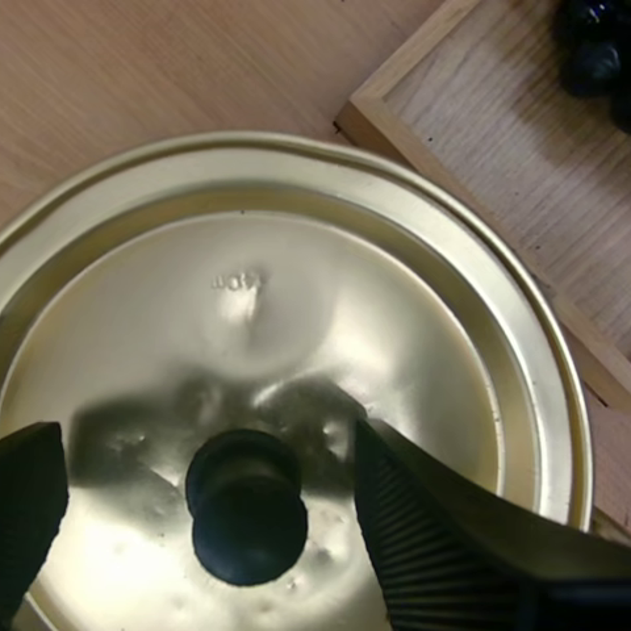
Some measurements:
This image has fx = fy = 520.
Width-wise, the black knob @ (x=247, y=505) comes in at 2.2 centimeters.
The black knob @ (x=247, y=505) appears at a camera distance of 9.8 centimeters.
